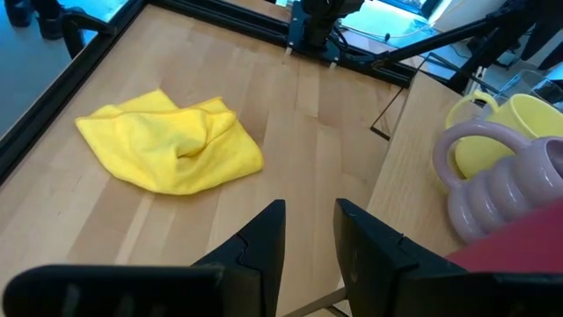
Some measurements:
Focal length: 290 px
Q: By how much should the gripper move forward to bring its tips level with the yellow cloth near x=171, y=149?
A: 235mm.
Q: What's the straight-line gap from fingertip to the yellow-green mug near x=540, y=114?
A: 354mm.
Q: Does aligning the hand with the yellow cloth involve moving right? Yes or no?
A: No.
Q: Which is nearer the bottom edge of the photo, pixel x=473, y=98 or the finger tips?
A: The finger tips.
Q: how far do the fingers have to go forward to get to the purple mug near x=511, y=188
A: 117mm.
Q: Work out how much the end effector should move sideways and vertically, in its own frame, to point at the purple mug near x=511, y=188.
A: Right 179mm, down 47mm.
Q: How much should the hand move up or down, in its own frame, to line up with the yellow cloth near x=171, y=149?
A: Down 50mm.
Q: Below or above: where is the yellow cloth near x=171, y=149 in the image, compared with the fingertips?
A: Above.
